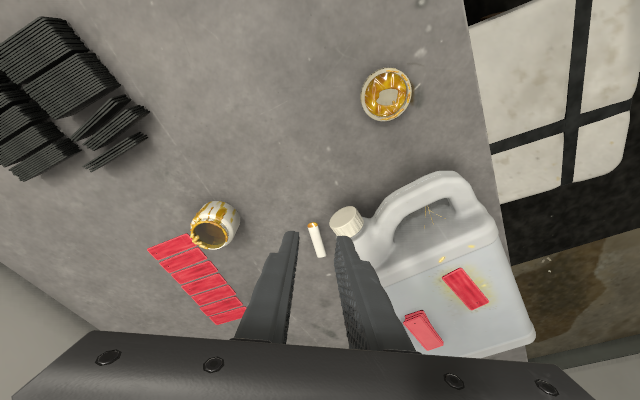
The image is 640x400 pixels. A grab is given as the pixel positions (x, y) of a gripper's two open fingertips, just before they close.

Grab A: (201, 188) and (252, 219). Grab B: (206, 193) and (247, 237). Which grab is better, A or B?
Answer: B

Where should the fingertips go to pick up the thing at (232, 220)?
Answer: [[190, 209], [242, 235]]

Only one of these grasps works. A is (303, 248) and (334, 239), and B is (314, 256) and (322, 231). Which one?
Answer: A

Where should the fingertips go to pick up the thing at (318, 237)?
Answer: [[306, 240], [329, 236]]

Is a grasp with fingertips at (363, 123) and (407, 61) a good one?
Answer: Yes

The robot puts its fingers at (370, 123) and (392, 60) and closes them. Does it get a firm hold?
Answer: Yes

